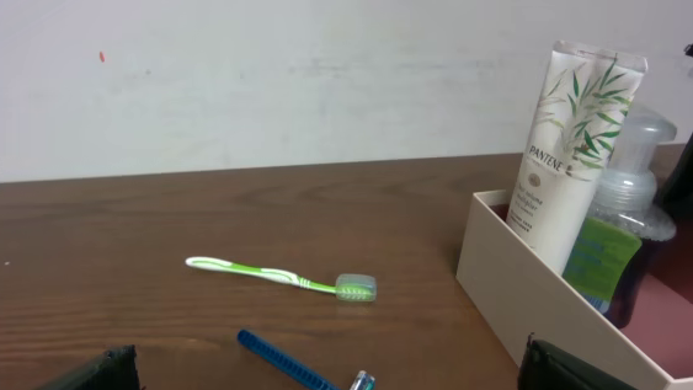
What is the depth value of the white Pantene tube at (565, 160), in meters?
0.249 m.
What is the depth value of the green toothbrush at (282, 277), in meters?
0.374 m.
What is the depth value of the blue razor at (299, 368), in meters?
0.287 m.
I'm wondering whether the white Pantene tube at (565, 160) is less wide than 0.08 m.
Yes.
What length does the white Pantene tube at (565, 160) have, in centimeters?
12.7 cm.
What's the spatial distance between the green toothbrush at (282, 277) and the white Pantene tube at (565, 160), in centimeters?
24.5 cm.
